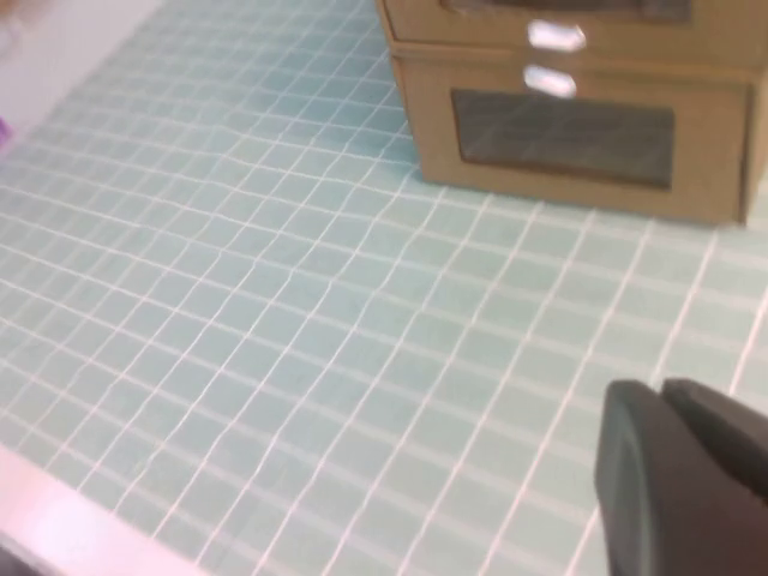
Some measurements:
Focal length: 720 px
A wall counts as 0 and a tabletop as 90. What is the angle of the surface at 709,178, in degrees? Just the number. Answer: 4
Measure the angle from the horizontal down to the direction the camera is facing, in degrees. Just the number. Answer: 46
